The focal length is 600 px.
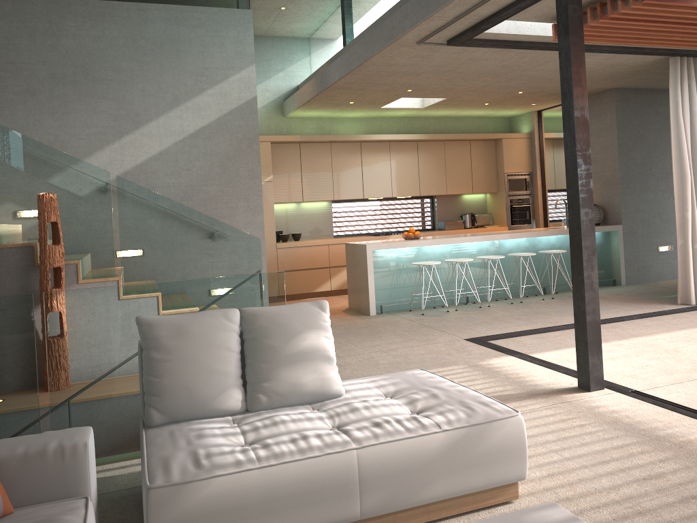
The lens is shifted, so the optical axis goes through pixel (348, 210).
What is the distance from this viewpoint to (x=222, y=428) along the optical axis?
2.65 meters

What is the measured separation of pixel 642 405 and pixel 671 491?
46.7 inches

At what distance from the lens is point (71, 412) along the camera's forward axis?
3.27 metres

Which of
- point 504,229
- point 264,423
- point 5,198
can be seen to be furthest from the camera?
point 504,229

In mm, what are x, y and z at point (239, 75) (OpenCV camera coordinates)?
(-1286, -1589, 7082)

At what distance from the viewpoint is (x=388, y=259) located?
7862mm

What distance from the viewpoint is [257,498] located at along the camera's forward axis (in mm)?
2211

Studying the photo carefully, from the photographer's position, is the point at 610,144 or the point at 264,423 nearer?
the point at 264,423

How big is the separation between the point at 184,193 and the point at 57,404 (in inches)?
150

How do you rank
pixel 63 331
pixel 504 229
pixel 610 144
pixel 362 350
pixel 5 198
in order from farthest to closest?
pixel 504 229
pixel 610 144
pixel 362 350
pixel 5 198
pixel 63 331

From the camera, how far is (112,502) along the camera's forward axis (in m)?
2.86

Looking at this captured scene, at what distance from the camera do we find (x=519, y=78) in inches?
312

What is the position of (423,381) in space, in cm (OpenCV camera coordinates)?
(40, 90, 318)

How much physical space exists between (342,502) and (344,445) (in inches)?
8.1

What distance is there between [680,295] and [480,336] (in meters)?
2.84

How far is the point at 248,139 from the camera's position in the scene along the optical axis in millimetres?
7103

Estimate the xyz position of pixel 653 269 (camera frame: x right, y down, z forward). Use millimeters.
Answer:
(4641, 889, 9165)

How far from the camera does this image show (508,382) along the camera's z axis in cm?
443

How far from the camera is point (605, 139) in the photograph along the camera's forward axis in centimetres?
921

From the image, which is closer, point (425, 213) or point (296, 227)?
point (296, 227)

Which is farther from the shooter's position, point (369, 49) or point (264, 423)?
point (369, 49)

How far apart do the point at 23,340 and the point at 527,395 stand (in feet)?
10.3

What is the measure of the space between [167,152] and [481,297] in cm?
458
